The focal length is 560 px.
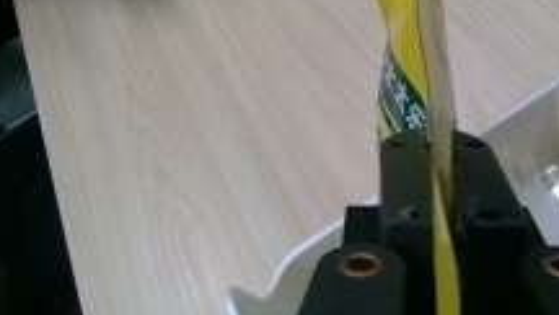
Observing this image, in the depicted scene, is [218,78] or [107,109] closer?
[218,78]

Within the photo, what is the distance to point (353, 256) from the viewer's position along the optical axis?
2.86 inches

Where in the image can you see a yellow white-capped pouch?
(410, 42)

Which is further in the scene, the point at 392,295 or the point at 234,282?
the point at 234,282

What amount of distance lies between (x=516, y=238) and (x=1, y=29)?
155.1cm

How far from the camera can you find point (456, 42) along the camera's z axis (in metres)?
0.342

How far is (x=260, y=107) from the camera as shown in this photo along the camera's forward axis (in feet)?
1.238

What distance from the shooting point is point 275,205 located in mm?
333

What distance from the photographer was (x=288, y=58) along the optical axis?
0.391m

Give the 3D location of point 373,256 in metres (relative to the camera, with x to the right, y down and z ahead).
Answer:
(0.012, 0.013, 0.072)

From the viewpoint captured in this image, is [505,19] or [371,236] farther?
[505,19]

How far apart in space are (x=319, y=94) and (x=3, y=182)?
34.7cm

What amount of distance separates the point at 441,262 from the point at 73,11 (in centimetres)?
50.6

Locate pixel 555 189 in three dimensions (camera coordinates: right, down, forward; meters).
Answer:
(0.140, 0.017, 0.269)

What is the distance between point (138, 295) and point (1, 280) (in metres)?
0.225

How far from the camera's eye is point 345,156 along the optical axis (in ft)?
1.086

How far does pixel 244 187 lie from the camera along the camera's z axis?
34.8cm

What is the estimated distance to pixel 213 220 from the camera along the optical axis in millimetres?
345
